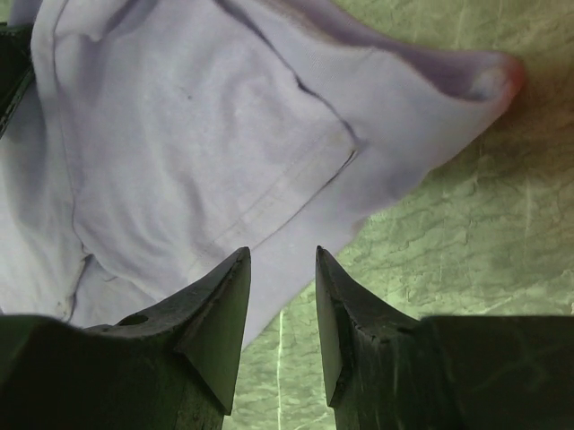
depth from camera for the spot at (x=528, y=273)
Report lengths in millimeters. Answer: About 174 millimetres
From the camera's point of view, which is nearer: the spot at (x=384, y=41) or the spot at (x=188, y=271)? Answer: The spot at (x=384, y=41)
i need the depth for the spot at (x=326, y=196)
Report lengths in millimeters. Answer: About 181 millimetres
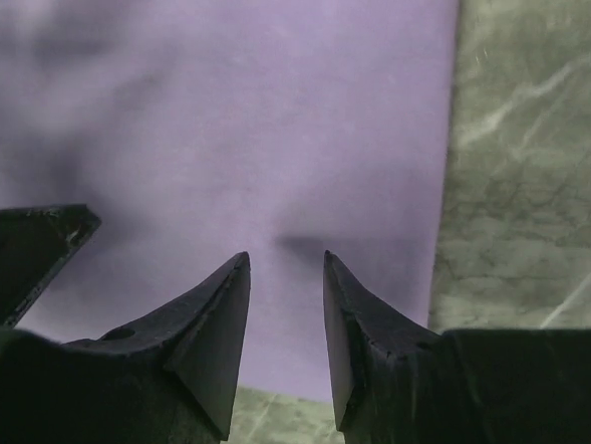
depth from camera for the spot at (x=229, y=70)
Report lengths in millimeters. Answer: About 157 millimetres
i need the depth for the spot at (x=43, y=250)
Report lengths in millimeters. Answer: About 162 millimetres
